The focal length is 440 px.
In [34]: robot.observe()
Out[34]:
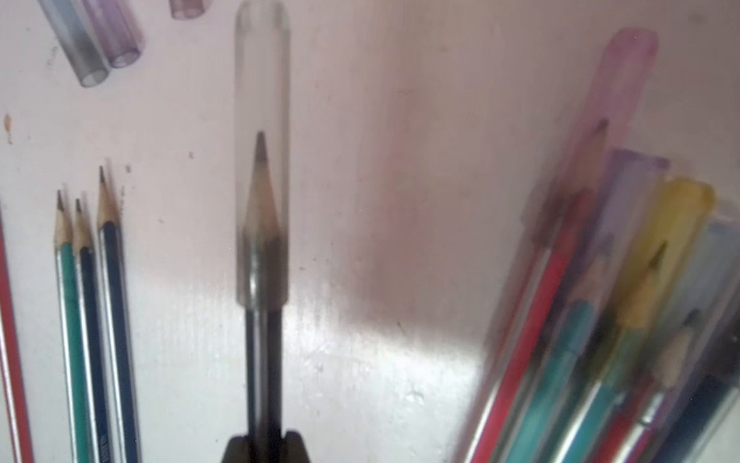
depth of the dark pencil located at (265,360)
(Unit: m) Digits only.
0.083
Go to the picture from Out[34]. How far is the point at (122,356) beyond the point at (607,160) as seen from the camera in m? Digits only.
0.031
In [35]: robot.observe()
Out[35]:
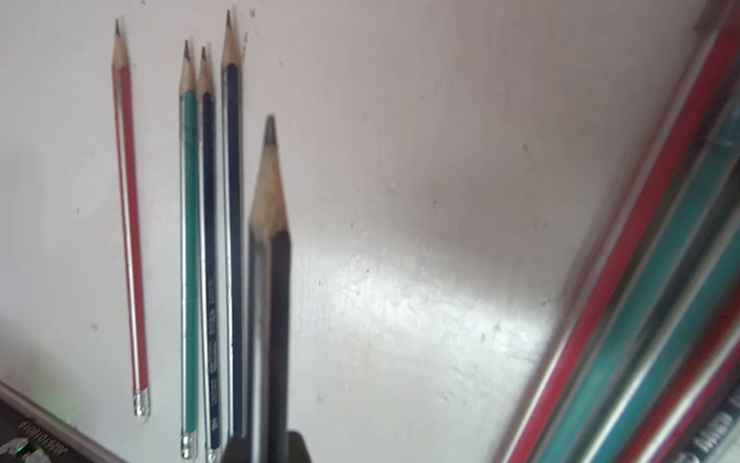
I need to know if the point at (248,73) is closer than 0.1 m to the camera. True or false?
false
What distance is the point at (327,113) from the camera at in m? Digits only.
0.157
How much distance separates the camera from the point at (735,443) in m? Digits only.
0.145
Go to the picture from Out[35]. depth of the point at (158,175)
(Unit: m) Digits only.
0.186
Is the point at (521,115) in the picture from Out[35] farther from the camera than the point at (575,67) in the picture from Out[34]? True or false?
true
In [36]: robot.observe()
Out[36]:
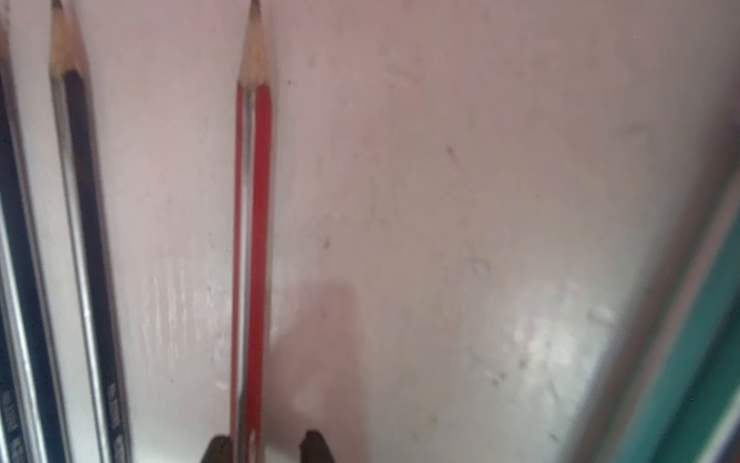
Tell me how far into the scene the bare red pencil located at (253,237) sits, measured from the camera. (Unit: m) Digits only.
0.090
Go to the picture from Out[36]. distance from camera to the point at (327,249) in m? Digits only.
0.092
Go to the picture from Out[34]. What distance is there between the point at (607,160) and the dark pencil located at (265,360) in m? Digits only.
0.093
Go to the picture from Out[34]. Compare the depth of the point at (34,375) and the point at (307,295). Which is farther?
point at (34,375)
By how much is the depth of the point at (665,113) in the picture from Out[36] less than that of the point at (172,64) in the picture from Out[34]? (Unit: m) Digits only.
0.044
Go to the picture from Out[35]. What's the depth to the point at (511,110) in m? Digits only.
0.141
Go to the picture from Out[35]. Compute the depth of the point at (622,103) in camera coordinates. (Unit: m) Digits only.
0.134
